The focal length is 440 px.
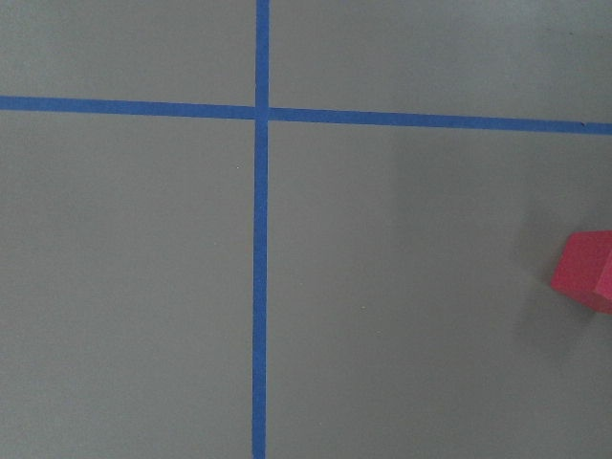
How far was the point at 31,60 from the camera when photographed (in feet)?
1.061

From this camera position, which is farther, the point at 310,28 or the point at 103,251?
the point at 310,28

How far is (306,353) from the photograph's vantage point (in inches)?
13.43

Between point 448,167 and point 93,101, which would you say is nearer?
point 93,101

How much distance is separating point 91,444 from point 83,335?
79mm

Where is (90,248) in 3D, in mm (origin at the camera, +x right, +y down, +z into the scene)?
(-158, 12, 325)

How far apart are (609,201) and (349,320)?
24.5 centimetres

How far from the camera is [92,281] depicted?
0.324m

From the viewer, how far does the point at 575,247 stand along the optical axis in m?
0.357

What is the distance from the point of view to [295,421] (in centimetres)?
33.9

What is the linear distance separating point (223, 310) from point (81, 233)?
4.62 inches

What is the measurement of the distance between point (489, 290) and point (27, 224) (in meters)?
0.356

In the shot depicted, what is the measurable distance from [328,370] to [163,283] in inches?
5.59

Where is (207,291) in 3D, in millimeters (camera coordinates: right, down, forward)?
(-74, 45, 333)

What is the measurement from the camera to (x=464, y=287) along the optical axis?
35.8 centimetres

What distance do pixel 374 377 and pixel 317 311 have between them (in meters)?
0.069

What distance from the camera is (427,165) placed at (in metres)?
0.357

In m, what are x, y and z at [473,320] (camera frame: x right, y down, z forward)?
(0.135, 0.072, 0.358)

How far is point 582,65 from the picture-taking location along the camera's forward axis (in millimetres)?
375

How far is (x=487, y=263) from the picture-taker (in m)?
0.360
